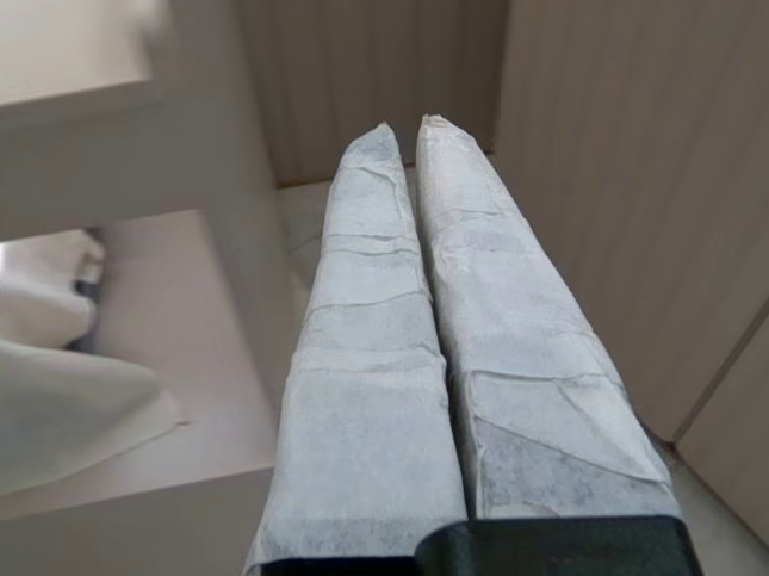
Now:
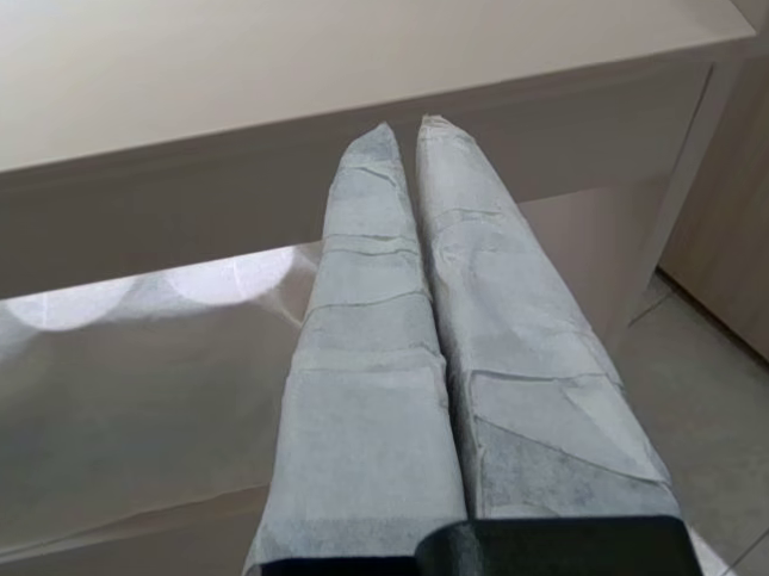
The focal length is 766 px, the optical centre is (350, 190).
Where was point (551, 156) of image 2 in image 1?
[13, 195]
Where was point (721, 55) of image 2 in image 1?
[116, 99]
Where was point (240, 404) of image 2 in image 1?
out of view
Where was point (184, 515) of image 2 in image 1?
out of view
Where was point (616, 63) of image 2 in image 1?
out of view
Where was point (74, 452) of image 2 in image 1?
out of view
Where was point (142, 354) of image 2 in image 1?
out of view
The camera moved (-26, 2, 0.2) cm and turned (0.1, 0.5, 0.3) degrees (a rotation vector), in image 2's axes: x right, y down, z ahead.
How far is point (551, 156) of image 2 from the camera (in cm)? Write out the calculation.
Match in image 1: (13, 195)
Lens distortion: small
With the camera's turn undone = (13, 195) rotated by (-0.1, -0.5, -0.3) degrees = (5, 198)
Parallax in x = 5 - 551 = -546 px
Pixels from centre = 5 - 350 = -345 px
Depth = (focal length × move right - pixels from centre × move ahead) / parallax = (766 × (-26) - (-345) × 0.2) / (-546) = (-19916 - (-69)) / (-546) = -19847 / (-546) = 36.3 cm
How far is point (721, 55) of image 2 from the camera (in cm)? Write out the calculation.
Match in image 1: (116, 99)
Lens distortion: small
With the camera's turn undone = (116, 99) rotated by (-0.1, -0.5, -0.3) degrees = (108, 101)
Parallax in x = 108 - 721 = -613 px
Pixels from centre = 108 - 350 = -242 px
Depth = (focal length × move right - pixels from centre × move ahead) / parallax = (766 × (-26) - (-242) × 0.2) / (-613) = (-19916 - (-48.4)) / (-613) = -19867.6 / (-613) = 32.4 cm
